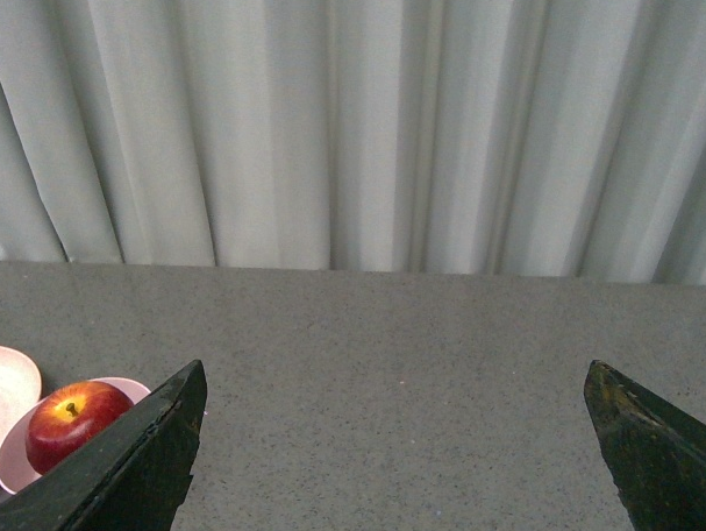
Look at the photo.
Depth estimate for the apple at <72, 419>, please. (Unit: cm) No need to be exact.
34
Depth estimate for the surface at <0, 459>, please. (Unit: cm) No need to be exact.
36
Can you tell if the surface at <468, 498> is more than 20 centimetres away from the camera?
yes
